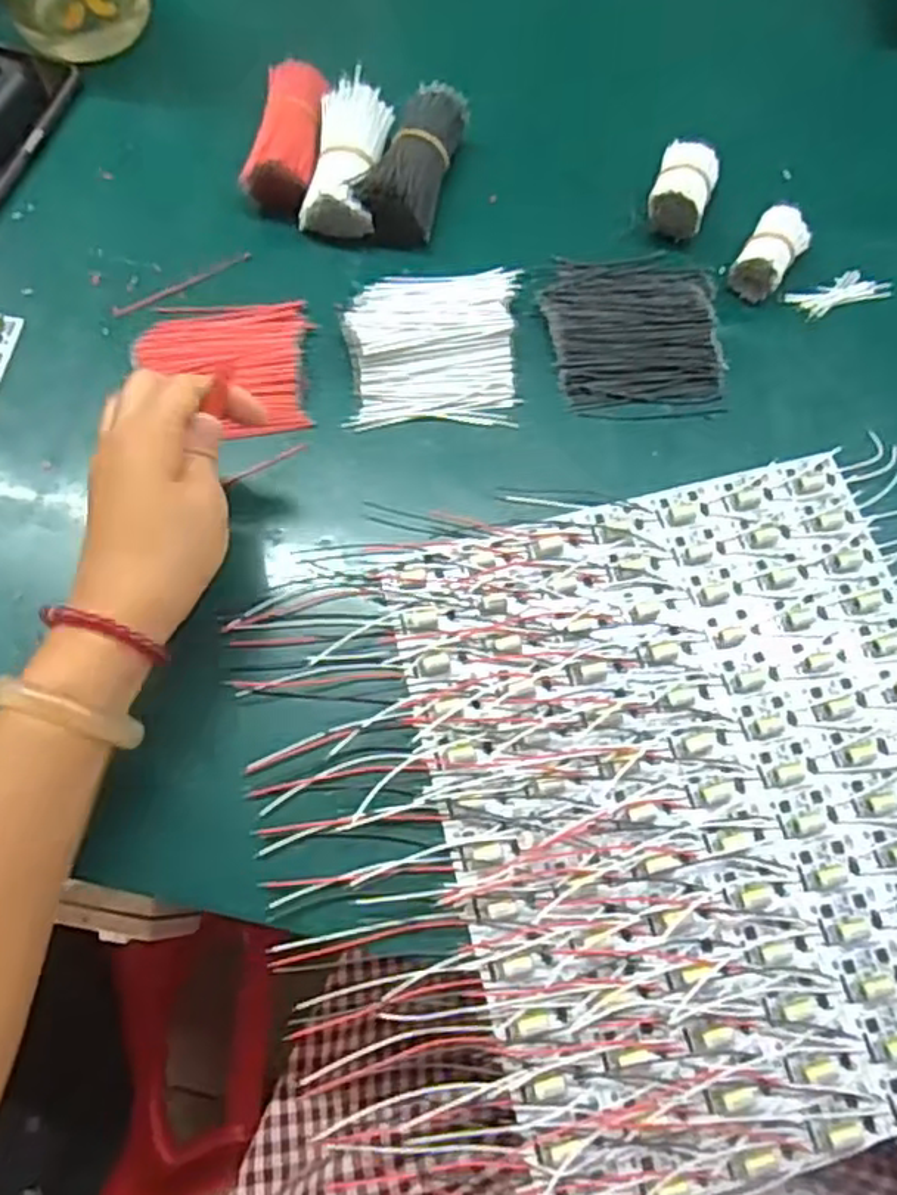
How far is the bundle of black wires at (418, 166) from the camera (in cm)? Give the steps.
Endpoints: (435, 82), (381, 247)
True size: about 10.3 cm
Apparent size = sqrt((435 - 381)^2 + (247 - 82)^2) = 174 px
Focal length: about 840 px
Distance = focal length * true size / apparent size = 840 * 10.3 / 174 = 49.7 cm
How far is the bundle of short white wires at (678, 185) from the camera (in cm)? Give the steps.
Endpoints: (701, 141), (666, 240)
True size: about 6.1 cm
Apparent size = sqrt((701 - 666)^2 + (240 - 141)^2) = 105 px
Distance = focal length * true size / apparent size = 840 * 6.1 / 105 = 48.8 cm
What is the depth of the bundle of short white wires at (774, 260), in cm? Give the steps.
Endpoints: (799, 209), (735, 295)
True size: about 6.1 cm
Apparent size = sqrt((799 - 735)^2 + (295 - 209)^2) = 107 px
Distance = focal length * true size / apparent size = 840 * 6.1 / 107 = 47.9 cm
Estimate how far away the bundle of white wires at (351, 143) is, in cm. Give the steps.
Endpoints: (358, 66), (324, 238)
True size: about 10.3 cm
Apparent size = sqrt((358 - 324)^2 + (238 - 66)^2) = 175 px
Distance = focal length * true size / apparent size = 840 * 10.3 / 175 = 49.4 cm
